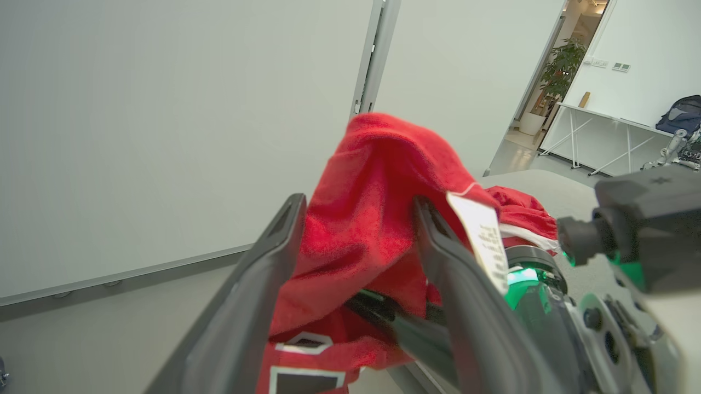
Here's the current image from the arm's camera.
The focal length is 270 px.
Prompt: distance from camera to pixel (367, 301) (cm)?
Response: 12.3

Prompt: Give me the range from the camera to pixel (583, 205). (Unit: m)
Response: 0.772

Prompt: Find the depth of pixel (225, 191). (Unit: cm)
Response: 62.5

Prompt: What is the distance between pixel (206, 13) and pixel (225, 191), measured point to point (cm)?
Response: 36.0

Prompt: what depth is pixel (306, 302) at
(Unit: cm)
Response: 10.2

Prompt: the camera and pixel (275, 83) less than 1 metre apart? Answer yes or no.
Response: Yes

